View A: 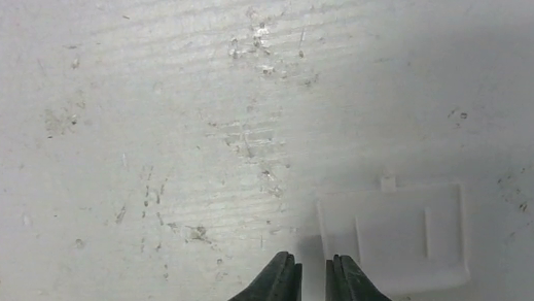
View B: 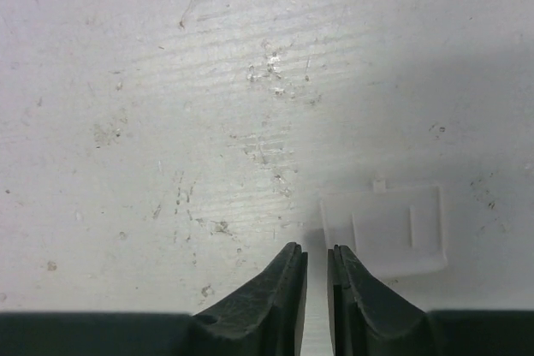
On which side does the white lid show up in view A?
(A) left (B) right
(B)
